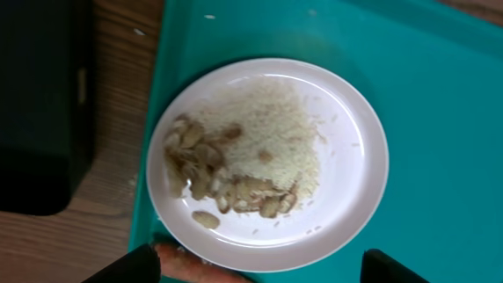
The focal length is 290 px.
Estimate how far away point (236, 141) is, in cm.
21.3
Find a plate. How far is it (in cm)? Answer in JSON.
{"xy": [255, 244], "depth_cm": 26.9}
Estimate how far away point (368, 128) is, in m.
0.219
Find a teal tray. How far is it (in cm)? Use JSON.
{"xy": [445, 71], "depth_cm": 21.6}
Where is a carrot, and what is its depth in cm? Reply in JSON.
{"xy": [185, 267], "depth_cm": 25.7}
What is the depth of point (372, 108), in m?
0.203
